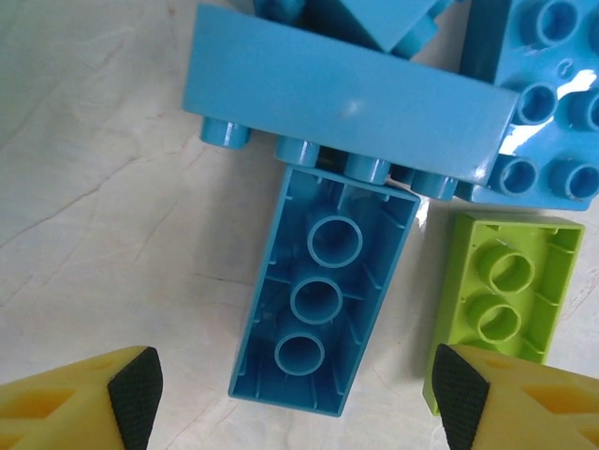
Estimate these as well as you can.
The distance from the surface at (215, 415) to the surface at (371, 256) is 8 centimeters.
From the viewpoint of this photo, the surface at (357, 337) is 10 centimeters away.
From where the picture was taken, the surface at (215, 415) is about 13 centimeters away.
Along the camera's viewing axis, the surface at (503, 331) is 11 centimeters out.
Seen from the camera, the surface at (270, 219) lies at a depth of 11 centimeters.
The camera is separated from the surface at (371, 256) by 10 centimeters.
